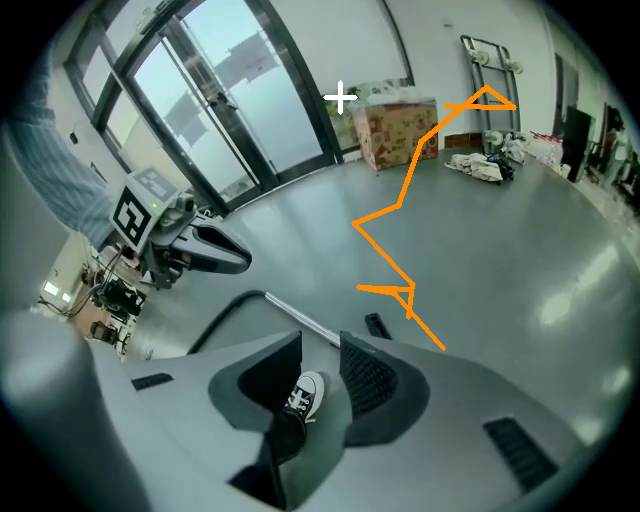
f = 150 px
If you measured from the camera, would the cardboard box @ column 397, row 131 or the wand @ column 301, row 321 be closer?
the wand
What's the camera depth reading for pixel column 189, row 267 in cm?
16 centimeters
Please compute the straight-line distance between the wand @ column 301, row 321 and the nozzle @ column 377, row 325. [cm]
28 centimeters
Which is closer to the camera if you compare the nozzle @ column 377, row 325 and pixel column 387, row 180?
the nozzle @ column 377, row 325
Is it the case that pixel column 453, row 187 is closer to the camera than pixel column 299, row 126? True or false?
true
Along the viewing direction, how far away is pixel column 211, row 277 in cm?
103 centimeters
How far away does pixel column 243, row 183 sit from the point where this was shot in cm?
159 centimeters
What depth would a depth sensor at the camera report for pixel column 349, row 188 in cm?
109 centimeters
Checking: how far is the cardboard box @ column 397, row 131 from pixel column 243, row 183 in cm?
166 centimeters
